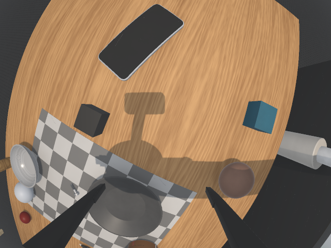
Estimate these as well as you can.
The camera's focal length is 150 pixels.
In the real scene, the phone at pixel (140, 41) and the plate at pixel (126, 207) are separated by 0.32 metres, point to point.
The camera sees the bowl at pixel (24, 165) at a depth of 0.25 metres.
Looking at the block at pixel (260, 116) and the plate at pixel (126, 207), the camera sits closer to the block.
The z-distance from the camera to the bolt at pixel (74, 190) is 0.26 metres.
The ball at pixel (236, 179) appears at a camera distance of 0.21 metres.
